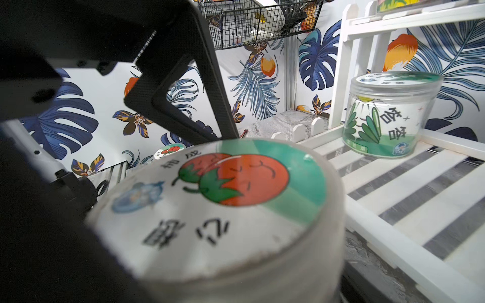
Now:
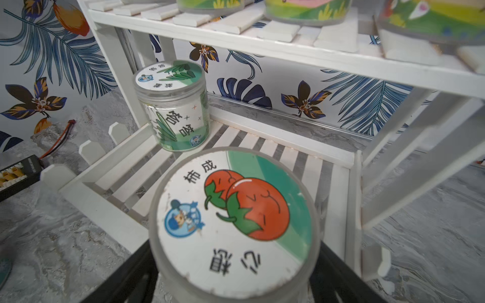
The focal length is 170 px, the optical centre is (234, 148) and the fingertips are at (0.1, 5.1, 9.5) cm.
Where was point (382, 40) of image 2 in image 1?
out of view
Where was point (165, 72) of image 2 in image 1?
[386, 77]
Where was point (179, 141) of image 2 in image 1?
[381, 144]
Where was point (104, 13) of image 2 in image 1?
[368, 23]
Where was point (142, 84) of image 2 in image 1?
[364, 82]
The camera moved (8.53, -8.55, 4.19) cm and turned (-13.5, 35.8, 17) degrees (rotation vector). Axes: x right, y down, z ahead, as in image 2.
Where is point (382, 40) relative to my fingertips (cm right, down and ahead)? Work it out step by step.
Same point in image 1: out of view, so can't triangulate
Estimated depth ≈ 8.9 cm
Right of the camera ≈ 7.7 cm
Down from the camera ≈ -5.3 cm
Offset = (right, down, depth) - fingertips = (7.7, -5.3, 8.9) - (0.1, 5.1, 9.5) = (7.6, -10.4, -0.6) cm
Would closing now pinch that exact spot? no
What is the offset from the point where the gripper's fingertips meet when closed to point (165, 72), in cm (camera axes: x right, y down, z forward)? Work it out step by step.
Same point in image 1: (386, 77)
Lens distortion: small
With the camera's turn undone = (386, 77) rotated by (13.5, -35.8, -17) degrees = (234, 26)
Disparity in x = 234 - 165 = 69 px
Pixels from centre = 234 - 234 = 0 px
Depth = (focal length * move right - pixels from centre * move ahead) / disparity = (170 * 8.53 - 0 * 4.19) / 69 = (1450.1 - 0) / 69 = 1450.1 / 69 = 21.0 cm
Right of the camera ≈ -8.6 cm
Down from the camera ≈ -8.7 cm
Offset = (right, down, depth) - fingertips = (-8.6, -8.7, 21.0) - (0.1, 5.1, 9.5) = (-8.7, -13.8, 11.5) cm
Would closing now pinch that exact spot? no
